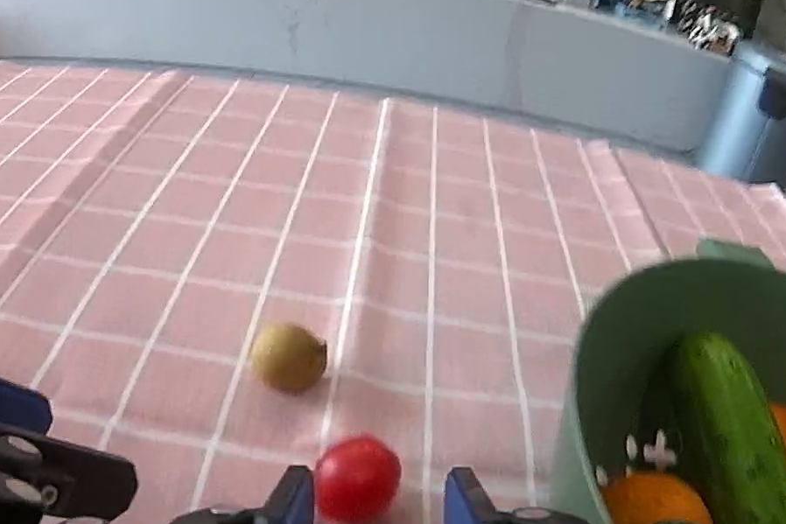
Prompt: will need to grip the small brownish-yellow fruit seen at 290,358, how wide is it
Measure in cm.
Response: Probably around 2.9 cm.

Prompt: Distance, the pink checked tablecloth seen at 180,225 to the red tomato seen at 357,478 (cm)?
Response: ~18.1 cm

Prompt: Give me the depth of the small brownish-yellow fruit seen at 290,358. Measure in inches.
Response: Approximately 9.2 in.

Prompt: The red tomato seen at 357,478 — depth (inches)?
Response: Roughly 7.7 in from the viewpoint.

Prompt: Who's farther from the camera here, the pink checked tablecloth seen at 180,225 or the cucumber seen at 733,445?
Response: the pink checked tablecloth

